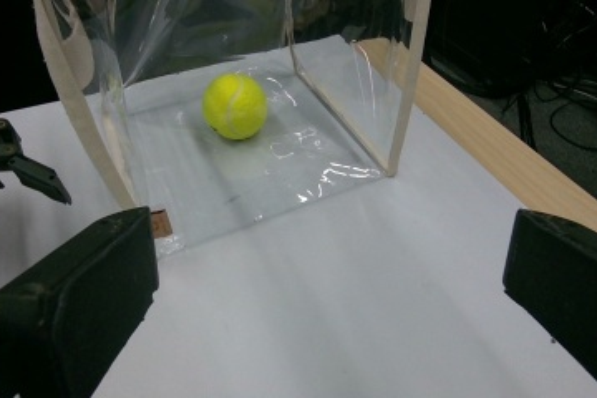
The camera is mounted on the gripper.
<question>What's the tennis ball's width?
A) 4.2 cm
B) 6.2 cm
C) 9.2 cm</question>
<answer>B) 6.2 cm</answer>
